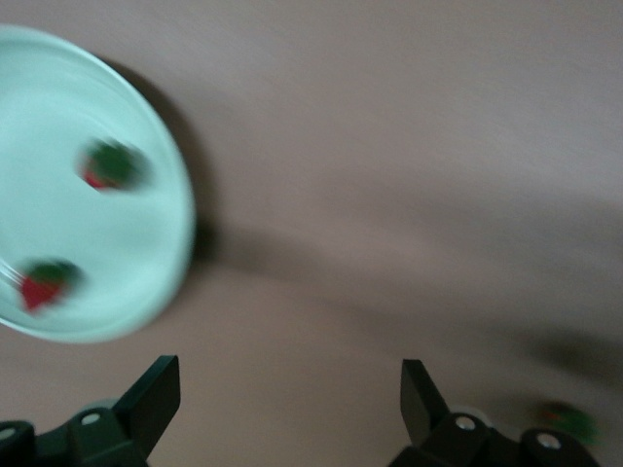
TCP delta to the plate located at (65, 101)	left: 0.150 metres, then up: 0.143 metres, then forward: 0.090 metres
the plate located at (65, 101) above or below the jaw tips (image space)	above
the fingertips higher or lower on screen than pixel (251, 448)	higher
